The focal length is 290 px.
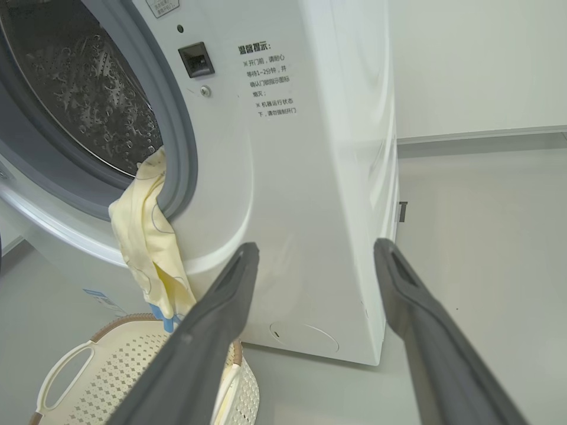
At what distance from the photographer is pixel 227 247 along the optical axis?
32.7 centimetres

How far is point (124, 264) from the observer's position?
1.384 feet

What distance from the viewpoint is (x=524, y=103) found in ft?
1.844

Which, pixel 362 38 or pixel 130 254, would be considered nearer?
pixel 362 38

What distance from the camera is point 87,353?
1.561 ft

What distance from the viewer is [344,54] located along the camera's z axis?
0.196 meters

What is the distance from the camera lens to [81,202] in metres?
0.384

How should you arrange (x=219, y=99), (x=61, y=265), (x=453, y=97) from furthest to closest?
(x=453, y=97) → (x=61, y=265) → (x=219, y=99)

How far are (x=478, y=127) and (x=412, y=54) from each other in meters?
0.236

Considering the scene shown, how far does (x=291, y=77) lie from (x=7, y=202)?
1.508ft

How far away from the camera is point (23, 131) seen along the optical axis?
0.387 metres

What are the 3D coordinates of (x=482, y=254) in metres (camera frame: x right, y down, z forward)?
(0.365, 0.077, 0.491)

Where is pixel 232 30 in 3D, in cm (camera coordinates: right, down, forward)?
(-3.0, -10.6, 16.9)

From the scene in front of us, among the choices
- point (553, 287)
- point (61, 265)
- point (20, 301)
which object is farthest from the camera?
point (20, 301)

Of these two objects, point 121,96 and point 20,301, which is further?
point 20,301

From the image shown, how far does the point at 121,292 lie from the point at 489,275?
2.025ft

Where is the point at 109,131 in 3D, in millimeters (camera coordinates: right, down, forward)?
(-258, -121, 452)

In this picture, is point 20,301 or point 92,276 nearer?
point 92,276

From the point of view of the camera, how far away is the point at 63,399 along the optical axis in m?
0.413

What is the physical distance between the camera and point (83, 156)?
0.430 m

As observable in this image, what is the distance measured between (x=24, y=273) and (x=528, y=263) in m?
1.271

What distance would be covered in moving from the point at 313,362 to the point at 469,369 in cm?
43.7

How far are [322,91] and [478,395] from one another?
16.3 cm
